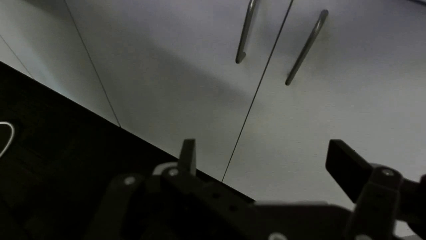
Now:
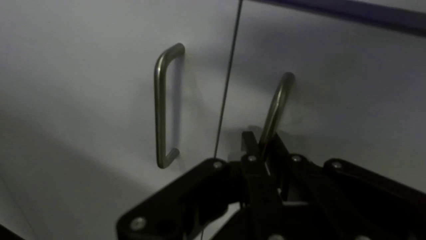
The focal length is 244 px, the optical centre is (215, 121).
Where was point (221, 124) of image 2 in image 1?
[278, 36]
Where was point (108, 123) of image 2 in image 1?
[195, 32]
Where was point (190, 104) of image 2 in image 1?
[258, 22]
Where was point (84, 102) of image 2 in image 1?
[180, 16]
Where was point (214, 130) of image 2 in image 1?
[271, 40]
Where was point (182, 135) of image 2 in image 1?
[249, 42]
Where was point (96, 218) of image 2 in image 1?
[170, 100]
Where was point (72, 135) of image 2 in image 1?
[164, 40]
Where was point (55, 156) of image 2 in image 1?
[146, 54]
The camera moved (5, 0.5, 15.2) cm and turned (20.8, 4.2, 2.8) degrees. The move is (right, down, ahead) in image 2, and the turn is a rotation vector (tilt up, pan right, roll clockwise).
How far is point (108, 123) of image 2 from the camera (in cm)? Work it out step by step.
In image 1: (195, 32)
Lens distortion: small
Without the rotation = (195, 32) rotated by (-20.8, -4.2, -2.8) degrees = (176, 125)
Disparity in x = 176 - 108 = 68 px
Pixels from centre = 176 - 215 = -39 px
Depth = (focal length * move right - pixels from centre * move ahead) / disparity = (244 * 5 - (-39) * 15.2) / 68 = (1220 - (-592.8)) / 68 = 1812.8 / 68 = 26.7 cm
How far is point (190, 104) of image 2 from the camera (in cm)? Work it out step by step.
In image 1: (258, 22)
Lens distortion: small
Without the rotation = (258, 22) rotated by (-20.8, -4.2, -2.8) degrees = (235, 115)
Disparity in x = 235 - 190 = 45 px
Pixels from centre = 235 - 215 = 20 px
Depth = (focal length * move right - pixels from centre * move ahead) / disparity = (244 * 5 - 20 * 15.2) / 45 = (1220 - 304) / 45 = 916 / 45 = 20.4 cm
